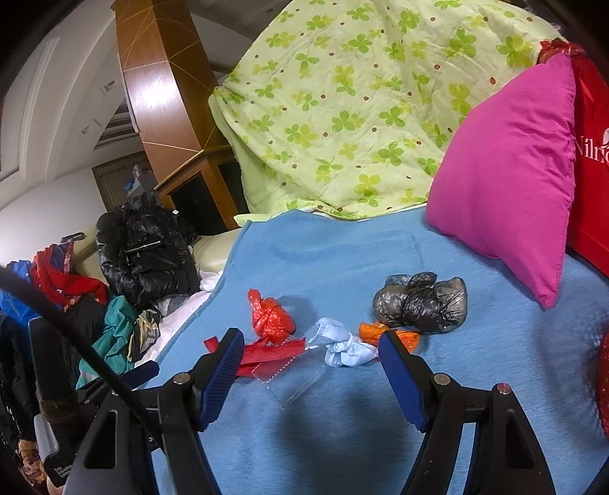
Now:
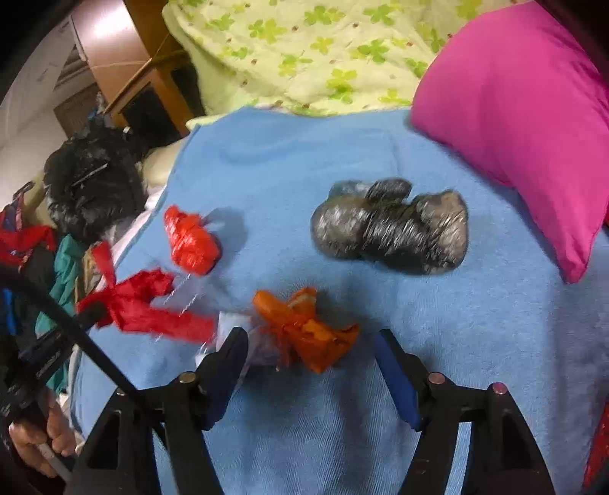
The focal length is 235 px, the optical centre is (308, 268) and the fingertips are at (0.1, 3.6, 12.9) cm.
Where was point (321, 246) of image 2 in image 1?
[379, 316]
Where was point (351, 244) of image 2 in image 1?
[396, 314]
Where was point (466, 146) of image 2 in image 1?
[465, 236]
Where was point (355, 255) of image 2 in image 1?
[399, 321]
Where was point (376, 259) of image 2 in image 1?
[411, 323]
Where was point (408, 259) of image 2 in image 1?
[429, 321]
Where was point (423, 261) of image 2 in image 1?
[438, 322]
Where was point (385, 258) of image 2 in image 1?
[416, 322]
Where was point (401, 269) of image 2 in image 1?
[426, 328]
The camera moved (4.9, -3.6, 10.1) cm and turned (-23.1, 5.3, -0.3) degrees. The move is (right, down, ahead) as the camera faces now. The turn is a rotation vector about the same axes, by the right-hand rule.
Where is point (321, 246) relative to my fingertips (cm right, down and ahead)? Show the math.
In image 1: (379, 316)
Lens distortion: too large to triangulate
Depth ~ 17.4 cm
Right of the camera = (x - centre x) * depth / focal length = (321 - 308) * 17.4 / 235 = 1.0 cm
Down from the camera = (y - centre y) * depth / focal length = (246 - 268) * 17.4 / 235 = -1.6 cm
Offset = (right, down, depth) - fingertips = (1.0, -1.6, 17.4) - (0.1, 3.6, 12.9) = (0.9, -5.2, 4.5) cm
Between the fingers? no
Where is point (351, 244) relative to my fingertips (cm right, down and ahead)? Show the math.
In image 1: (396, 314)
Lens distortion: too large to triangulate
Depth ~ 15.8 cm
Right of the camera = (x - centre x) * depth / focal length = (351 - 308) * 15.8 / 235 = 2.9 cm
Down from the camera = (y - centre y) * depth / focal length = (244 - 268) * 15.8 / 235 = -1.6 cm
Offset = (right, down, depth) - fingertips = (2.9, -1.6, 15.8) - (0.1, 3.6, 12.9) = (2.8, -5.2, 2.9) cm
Between the fingers? no
